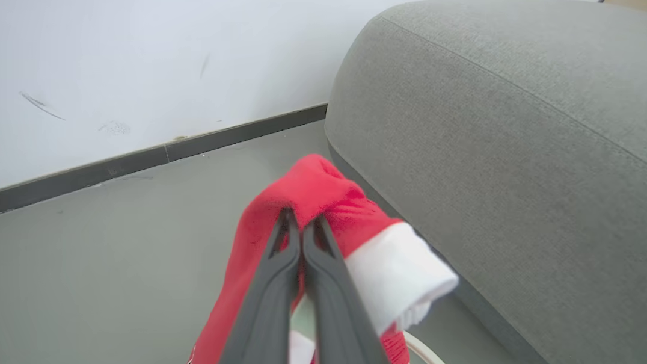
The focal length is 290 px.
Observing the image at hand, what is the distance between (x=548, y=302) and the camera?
1.033ft

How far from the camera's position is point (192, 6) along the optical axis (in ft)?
1.565

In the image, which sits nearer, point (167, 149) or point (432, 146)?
point (432, 146)

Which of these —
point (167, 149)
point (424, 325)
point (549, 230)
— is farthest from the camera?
point (167, 149)

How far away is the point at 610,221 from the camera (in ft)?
0.859

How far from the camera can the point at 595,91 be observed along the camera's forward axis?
11.49 inches

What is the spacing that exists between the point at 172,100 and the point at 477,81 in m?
0.519

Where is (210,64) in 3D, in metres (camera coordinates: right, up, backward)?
(-0.218, 0.228, -0.556)

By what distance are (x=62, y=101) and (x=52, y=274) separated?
11.01 inches

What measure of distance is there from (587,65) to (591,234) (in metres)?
0.181

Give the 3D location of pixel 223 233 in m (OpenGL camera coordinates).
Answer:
(-0.183, -0.095, -0.524)

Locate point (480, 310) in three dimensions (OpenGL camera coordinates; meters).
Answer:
(0.224, -0.185, -0.415)

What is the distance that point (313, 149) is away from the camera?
747 mm

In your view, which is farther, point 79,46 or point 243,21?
point 243,21

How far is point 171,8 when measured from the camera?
0.460m

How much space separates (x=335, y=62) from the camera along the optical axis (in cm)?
74.2

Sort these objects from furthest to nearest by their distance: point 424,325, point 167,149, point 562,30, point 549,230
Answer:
1. point 167,149
2. point 424,325
3. point 562,30
4. point 549,230

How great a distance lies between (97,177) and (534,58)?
2.386 feet

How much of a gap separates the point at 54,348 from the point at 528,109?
2.131 feet

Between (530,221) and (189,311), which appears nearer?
(530,221)

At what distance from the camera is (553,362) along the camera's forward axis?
1.085 feet

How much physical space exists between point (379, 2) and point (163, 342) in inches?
31.82

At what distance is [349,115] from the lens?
50.0 centimetres
